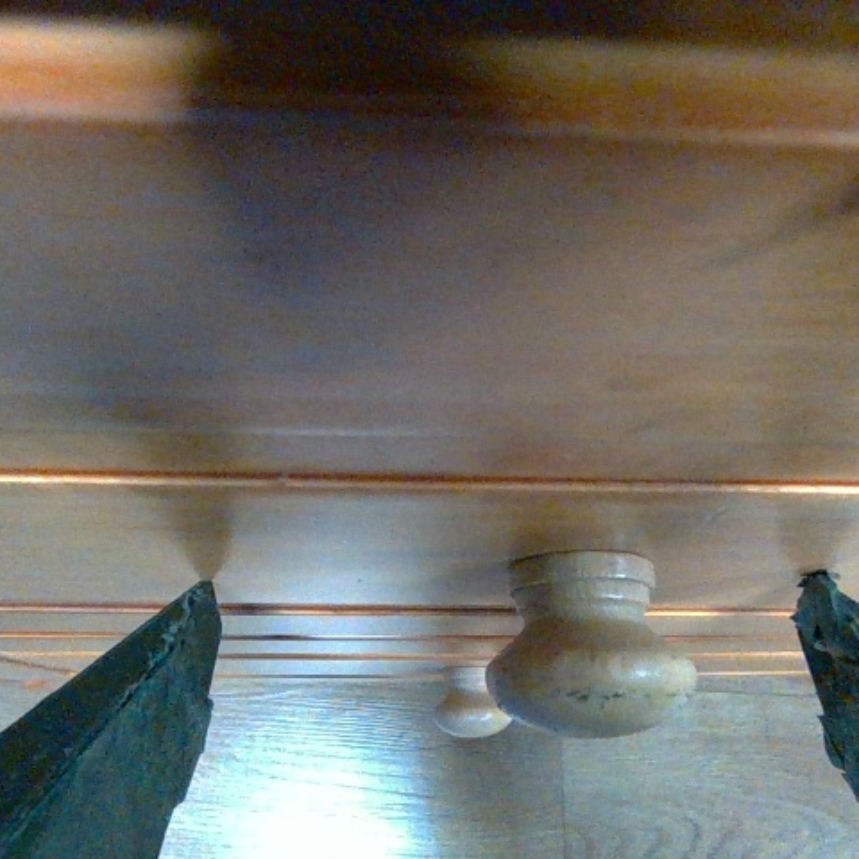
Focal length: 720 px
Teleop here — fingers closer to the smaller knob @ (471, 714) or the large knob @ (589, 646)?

The large knob.

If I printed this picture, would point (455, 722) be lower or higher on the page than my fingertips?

Lower.

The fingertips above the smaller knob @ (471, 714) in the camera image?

Yes.

